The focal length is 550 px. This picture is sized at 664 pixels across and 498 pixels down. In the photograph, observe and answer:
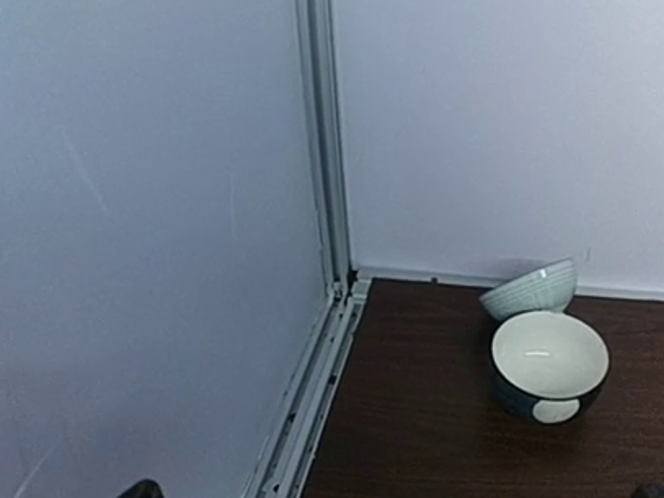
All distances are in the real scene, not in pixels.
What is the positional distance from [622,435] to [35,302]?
1.583 feet

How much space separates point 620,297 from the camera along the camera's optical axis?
1.971 ft

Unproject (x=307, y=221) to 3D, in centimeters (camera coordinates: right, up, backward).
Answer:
(-2.7, 3.1, -61.0)

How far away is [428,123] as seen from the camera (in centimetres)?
58.8

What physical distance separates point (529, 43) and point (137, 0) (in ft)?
1.278

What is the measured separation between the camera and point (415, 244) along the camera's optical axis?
680 mm

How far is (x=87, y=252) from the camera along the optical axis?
0.895 ft

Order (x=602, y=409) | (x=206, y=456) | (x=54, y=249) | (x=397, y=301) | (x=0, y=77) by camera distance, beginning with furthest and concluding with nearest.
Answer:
1. (x=397, y=301)
2. (x=602, y=409)
3. (x=206, y=456)
4. (x=54, y=249)
5. (x=0, y=77)

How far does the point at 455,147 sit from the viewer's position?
1.951ft

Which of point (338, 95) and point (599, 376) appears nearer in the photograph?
point (599, 376)

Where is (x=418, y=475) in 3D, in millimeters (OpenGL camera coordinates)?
(71, -196, -444)

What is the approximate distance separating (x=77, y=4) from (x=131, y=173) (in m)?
0.102

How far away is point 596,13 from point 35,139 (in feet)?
1.642

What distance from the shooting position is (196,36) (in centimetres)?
35.3

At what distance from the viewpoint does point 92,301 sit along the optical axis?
0.913 ft

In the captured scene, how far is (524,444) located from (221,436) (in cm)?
26.6

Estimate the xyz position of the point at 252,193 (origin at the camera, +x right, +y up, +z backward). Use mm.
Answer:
(-69, 47, -467)

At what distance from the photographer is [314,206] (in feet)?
2.059

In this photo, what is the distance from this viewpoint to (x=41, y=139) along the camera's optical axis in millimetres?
232

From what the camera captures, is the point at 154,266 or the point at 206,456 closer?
the point at 154,266

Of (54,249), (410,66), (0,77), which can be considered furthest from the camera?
(410,66)

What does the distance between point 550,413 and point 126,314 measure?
34.4 centimetres

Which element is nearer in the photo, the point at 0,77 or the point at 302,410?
the point at 0,77
